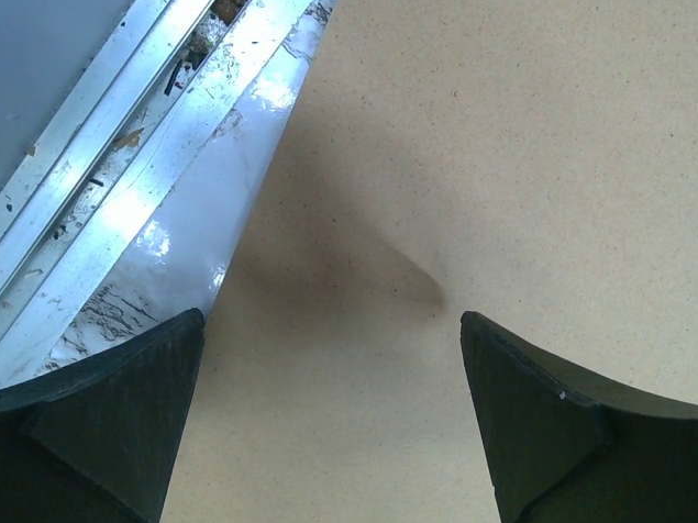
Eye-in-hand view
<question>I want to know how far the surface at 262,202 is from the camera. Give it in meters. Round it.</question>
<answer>0.14 m</answer>
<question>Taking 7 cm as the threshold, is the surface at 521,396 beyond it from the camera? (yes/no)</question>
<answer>yes</answer>
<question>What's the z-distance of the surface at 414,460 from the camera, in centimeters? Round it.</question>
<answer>18 cm</answer>
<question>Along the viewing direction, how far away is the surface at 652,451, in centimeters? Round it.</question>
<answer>6 cm</answer>
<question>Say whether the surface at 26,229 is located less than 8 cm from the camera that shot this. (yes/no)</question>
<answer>no</answer>
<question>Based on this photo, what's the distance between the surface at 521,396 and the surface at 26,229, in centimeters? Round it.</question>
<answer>15 cm</answer>
